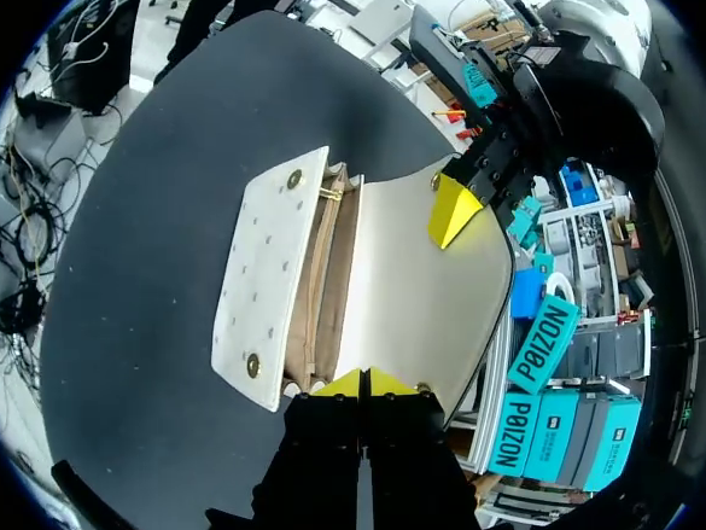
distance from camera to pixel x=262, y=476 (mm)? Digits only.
229
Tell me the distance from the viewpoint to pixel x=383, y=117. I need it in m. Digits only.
0.482
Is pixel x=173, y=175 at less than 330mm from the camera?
yes
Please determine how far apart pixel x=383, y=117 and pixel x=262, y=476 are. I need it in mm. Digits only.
666
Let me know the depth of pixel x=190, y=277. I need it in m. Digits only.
0.233
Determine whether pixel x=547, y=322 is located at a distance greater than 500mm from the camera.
yes
